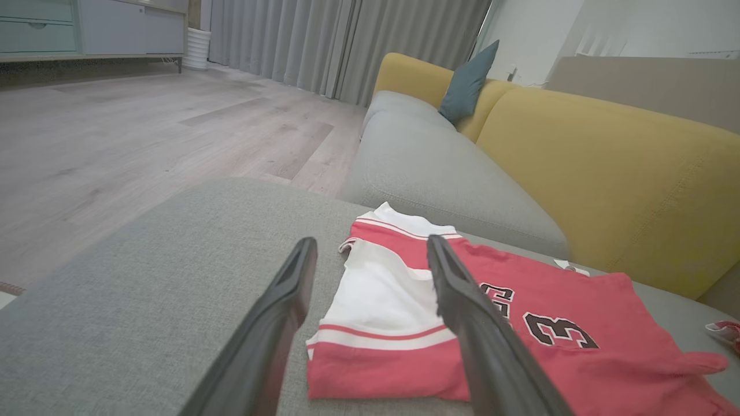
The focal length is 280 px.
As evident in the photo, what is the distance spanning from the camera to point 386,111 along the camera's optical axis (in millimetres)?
1513

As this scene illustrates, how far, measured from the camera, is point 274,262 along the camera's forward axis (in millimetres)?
284

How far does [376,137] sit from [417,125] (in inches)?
13.71

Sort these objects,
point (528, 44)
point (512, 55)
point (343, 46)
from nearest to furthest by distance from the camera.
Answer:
point (528, 44)
point (512, 55)
point (343, 46)

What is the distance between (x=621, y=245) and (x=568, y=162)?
31.5cm

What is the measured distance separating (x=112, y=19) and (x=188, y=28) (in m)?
0.830

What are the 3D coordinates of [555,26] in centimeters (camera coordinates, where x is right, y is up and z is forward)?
(112.6, 118.2, 165.6)

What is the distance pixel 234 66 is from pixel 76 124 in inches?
106.99

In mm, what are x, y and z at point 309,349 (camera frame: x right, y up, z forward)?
(-45, -95, 208)

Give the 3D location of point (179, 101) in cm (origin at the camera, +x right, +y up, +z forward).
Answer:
(-123.7, 77.4, 179.5)

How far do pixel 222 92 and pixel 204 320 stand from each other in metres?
2.596

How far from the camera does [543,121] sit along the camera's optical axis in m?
1.014

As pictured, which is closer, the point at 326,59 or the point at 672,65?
the point at 672,65

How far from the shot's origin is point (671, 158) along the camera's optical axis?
553 mm

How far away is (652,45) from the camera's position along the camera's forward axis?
4.146ft

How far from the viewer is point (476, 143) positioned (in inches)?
62.69

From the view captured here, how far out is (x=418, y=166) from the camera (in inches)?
29.26

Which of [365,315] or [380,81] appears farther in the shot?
[380,81]

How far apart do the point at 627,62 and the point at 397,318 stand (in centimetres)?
152.0

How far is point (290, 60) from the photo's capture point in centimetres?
334.8

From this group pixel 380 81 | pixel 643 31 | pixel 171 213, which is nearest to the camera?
pixel 171 213

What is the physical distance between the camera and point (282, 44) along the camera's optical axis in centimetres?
328.2

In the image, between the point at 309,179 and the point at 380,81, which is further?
the point at 380,81
